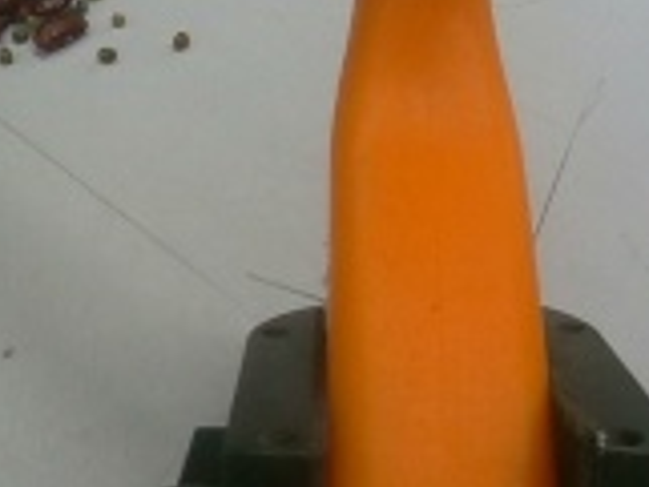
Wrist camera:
Question: Find which of point (239, 275) and point (501, 146) lies farther from the camera.
Answer: Point (239, 275)

Question: Quick one: depth of point (215, 404)?
Answer: 20.6 cm

Question: Compare the depth of point (449, 328) and point (203, 404); which is closer to the camera?
Answer: Point (449, 328)

Question: Find the depth of point (203, 126).
Answer: 25.8 cm

Question: Quick check: how far is point (203, 126) from point (215, 404)?
Answer: 8.9 cm

Question: Checking: how far is point (22, 416) from my camera right now?
Answer: 20.2 cm

Question: what's the real distance point (239, 275) to point (449, 328)
Answer: 14.3 cm

